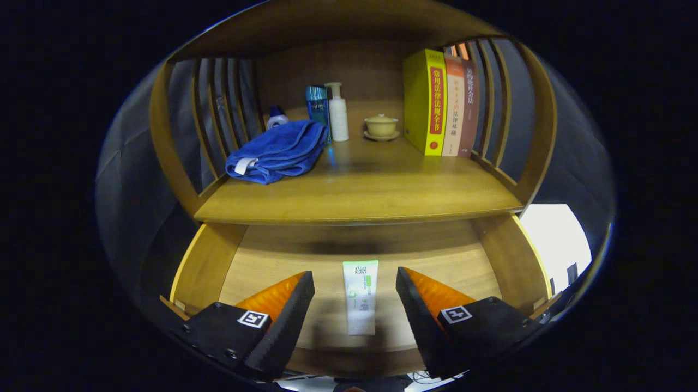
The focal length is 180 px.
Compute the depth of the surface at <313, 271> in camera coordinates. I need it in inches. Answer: 11.3 inches
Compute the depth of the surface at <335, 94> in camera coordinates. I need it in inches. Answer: 17.5 inches
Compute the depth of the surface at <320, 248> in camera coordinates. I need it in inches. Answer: 13.0 inches
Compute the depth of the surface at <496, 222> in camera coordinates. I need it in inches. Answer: 9.8 inches
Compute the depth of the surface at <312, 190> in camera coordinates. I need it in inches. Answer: 10.5 inches
